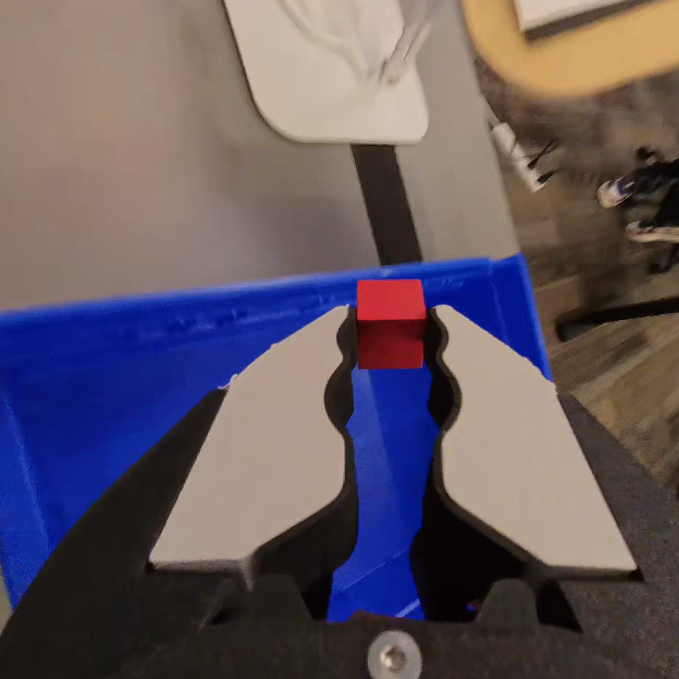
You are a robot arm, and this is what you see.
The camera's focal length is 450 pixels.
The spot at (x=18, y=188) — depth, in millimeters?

250 millimeters.

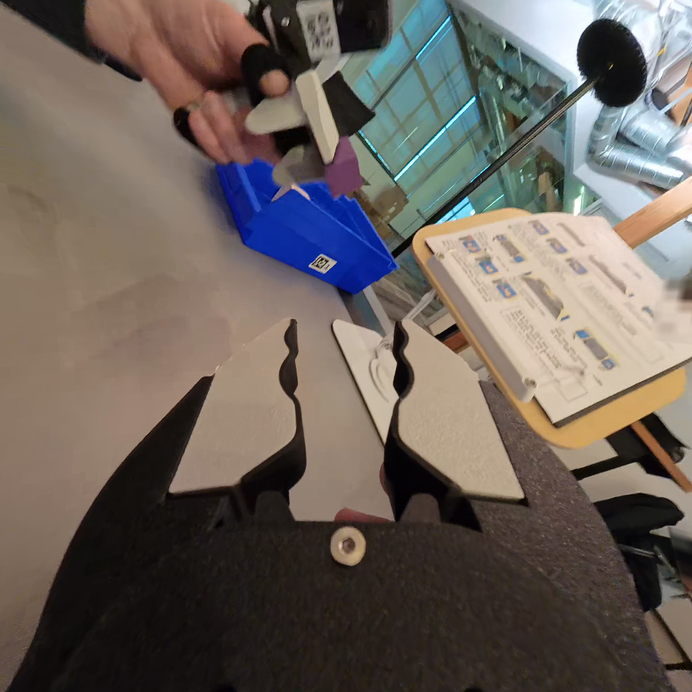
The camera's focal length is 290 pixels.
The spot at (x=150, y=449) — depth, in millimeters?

69 millimeters.

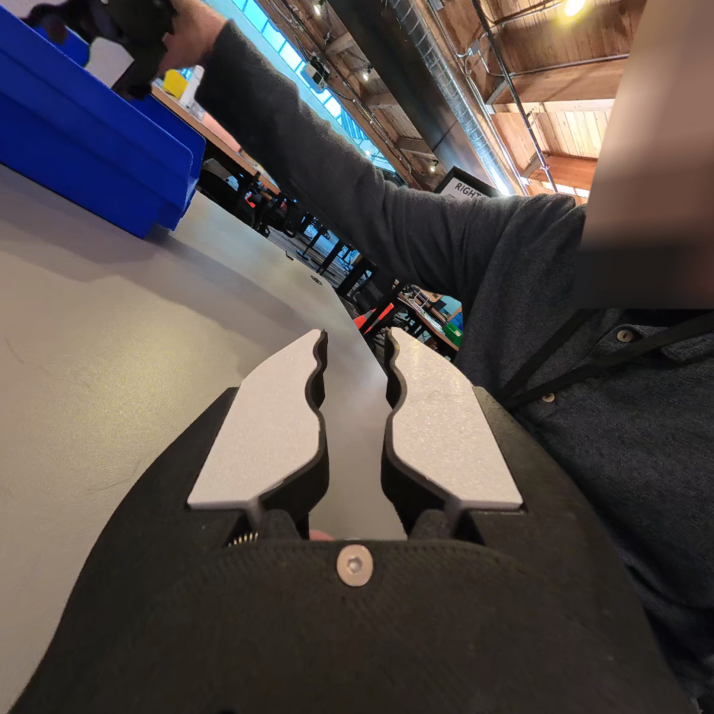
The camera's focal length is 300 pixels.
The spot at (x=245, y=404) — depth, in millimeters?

86 millimeters.

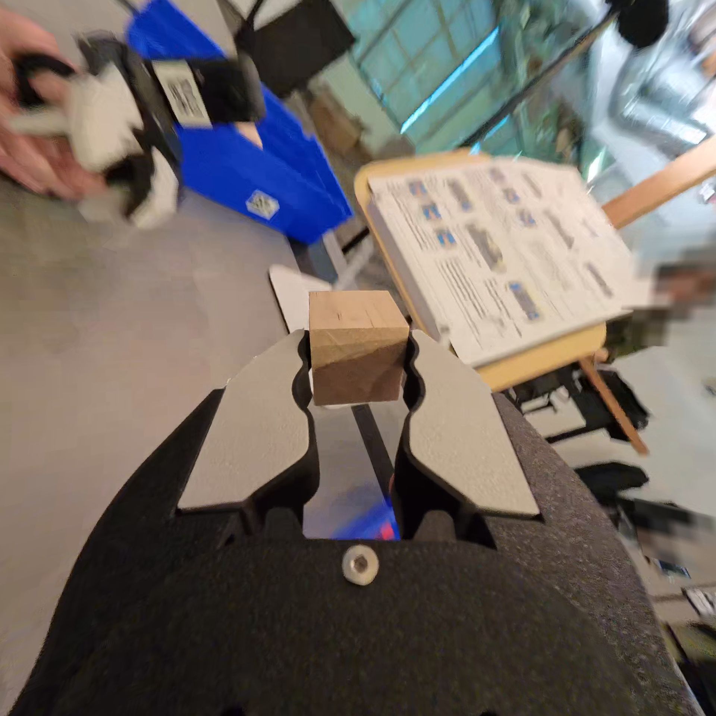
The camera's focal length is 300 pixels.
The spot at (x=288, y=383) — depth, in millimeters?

94 millimeters.

